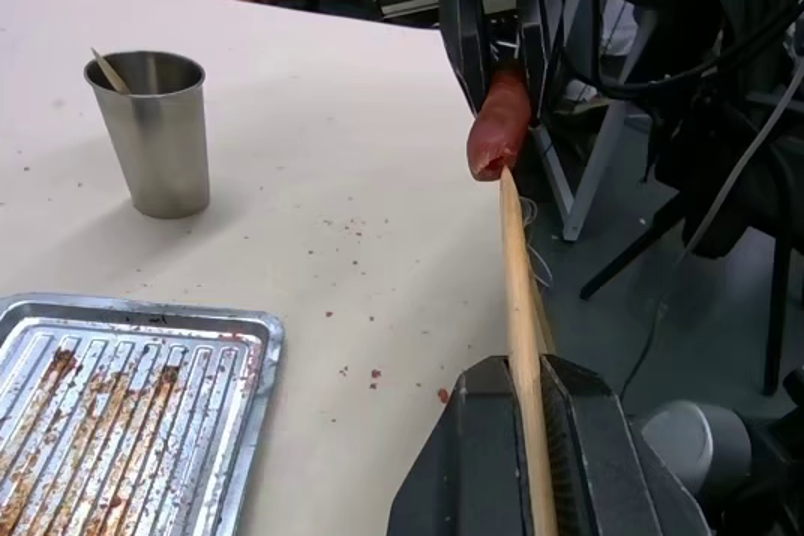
### Would you mind estimating how wide the grey cup is?
55 millimeters.

### Work out how far the grey cup is from the camera's viewpoint.
330 millimeters.

